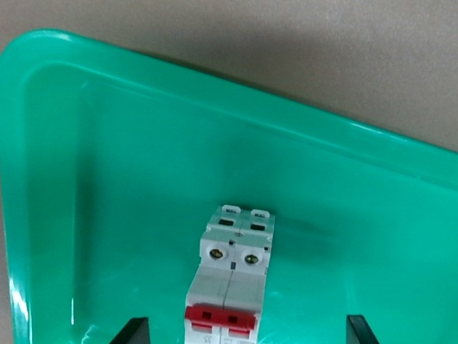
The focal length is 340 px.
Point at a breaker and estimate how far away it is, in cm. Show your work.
Location: (225, 300)
Opposite edges: (193, 280), (264, 292)
Apparent size = sqrt((264 - 193)**2 + (292 - 280)**2) = 72 px
Real size ~ 3.4 cm
Distance = focal length * real size / apparent size = 340 * 3.4 / 72 = 16.1 cm
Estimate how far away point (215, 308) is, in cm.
15.2
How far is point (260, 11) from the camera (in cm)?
15.5
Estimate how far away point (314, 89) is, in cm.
16.8
